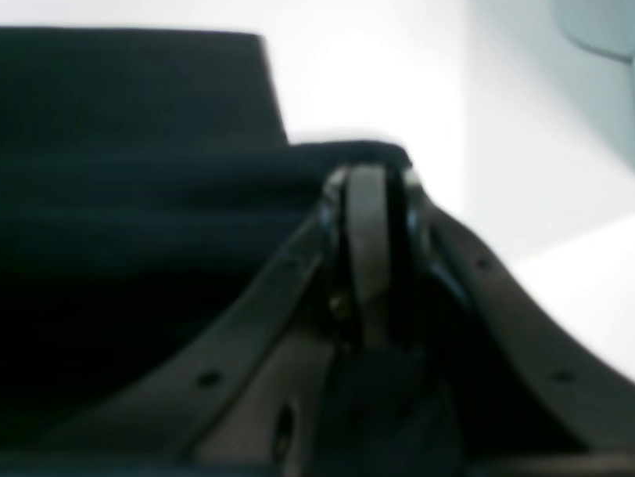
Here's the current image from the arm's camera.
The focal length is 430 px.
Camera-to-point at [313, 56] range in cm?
23.8 cm
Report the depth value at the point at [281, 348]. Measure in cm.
6.9 cm
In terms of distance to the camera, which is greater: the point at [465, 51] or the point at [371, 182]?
the point at [465, 51]
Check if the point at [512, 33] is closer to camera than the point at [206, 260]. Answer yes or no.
no
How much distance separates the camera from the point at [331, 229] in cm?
9.7 cm
